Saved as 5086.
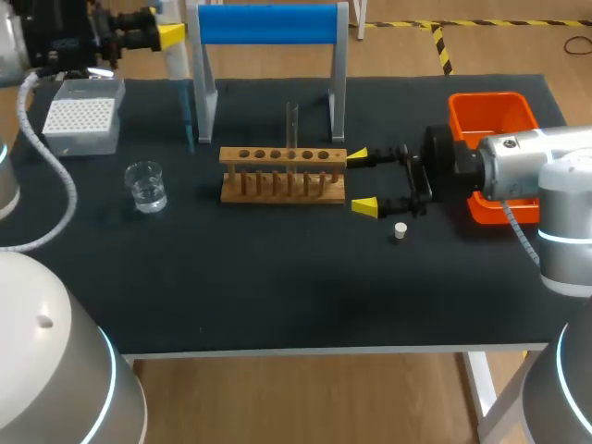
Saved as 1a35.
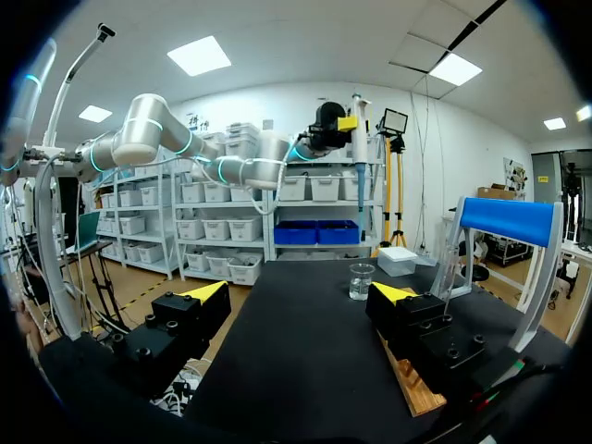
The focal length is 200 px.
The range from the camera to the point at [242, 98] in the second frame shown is 2.31 m.
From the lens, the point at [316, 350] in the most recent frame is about 0.29 m away.
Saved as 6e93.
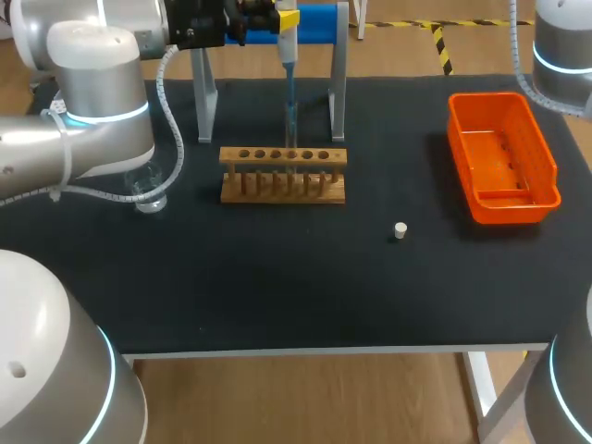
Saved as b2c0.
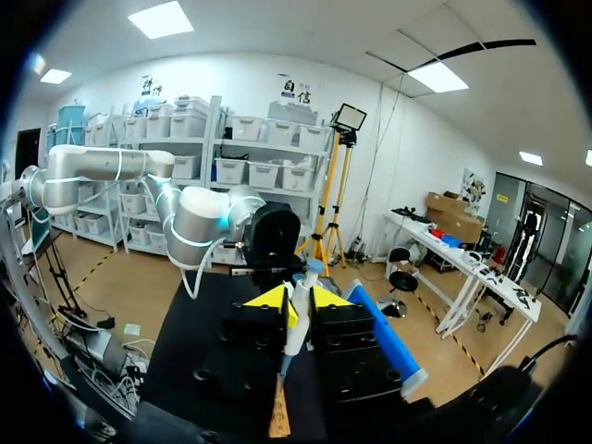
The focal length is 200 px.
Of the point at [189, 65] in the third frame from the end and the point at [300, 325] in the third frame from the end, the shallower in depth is the point at [300, 325] in the third frame from the end.
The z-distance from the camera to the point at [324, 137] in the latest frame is 1.78 m.
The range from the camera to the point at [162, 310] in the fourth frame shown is 1.22 m.
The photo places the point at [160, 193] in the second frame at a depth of 1.94 m.
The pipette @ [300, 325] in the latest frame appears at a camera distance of 0.20 m.
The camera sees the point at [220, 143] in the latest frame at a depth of 1.61 m.
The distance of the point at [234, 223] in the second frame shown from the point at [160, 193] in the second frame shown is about 1.09 m.
